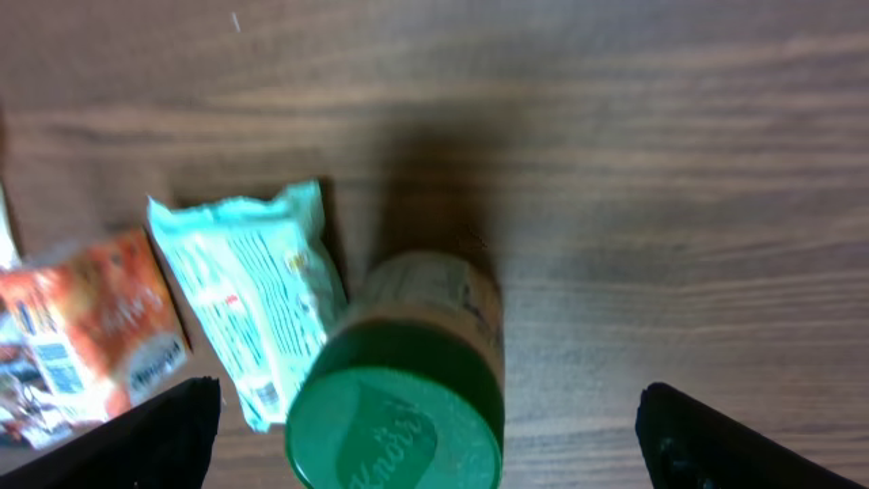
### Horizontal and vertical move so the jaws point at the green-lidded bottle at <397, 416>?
About 9 mm left and 20 mm down.

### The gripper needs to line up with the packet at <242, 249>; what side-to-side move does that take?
Best guess: 75 mm left.

